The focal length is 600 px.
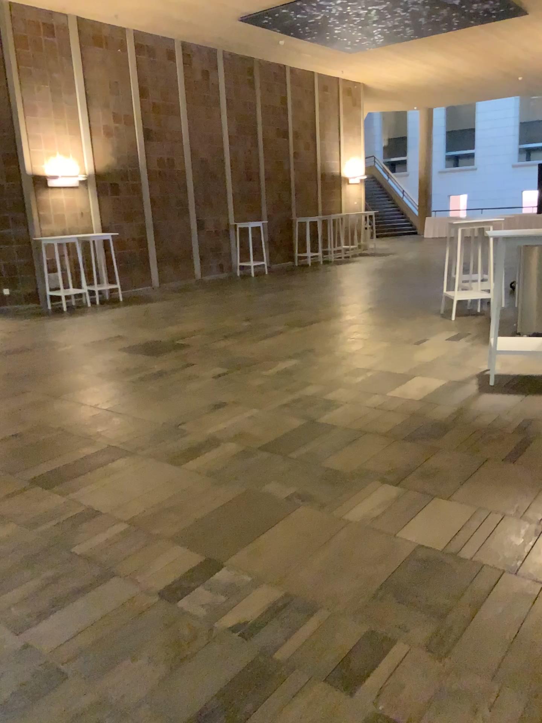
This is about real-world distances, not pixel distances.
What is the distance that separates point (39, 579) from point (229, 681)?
1.04 meters

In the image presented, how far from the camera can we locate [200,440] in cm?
399

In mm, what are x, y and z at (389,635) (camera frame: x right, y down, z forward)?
(422, 992, 2117)

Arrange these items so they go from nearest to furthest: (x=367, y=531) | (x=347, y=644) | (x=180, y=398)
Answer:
(x=347, y=644) → (x=367, y=531) → (x=180, y=398)

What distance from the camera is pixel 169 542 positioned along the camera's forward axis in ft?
9.14

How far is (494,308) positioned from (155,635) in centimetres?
360

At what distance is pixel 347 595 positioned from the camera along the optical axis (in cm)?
234

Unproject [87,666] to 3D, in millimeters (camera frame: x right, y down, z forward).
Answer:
(-620, 1065, 2047)

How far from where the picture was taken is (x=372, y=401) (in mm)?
4598

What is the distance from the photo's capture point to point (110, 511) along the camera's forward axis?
10.2ft

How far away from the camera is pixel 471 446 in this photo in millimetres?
3678

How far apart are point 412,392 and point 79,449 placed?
252 cm

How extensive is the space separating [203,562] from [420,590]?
3.02ft

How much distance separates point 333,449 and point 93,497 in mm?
1452

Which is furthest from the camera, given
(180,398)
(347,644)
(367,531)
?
(180,398)

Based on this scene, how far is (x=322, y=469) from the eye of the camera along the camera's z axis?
11.4ft

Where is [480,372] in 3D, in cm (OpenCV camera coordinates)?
(174, 16, 498)

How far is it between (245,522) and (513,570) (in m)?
1.21

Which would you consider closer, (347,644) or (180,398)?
(347,644)

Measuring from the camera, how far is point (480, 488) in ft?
10.3

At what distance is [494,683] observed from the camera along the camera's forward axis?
189 centimetres
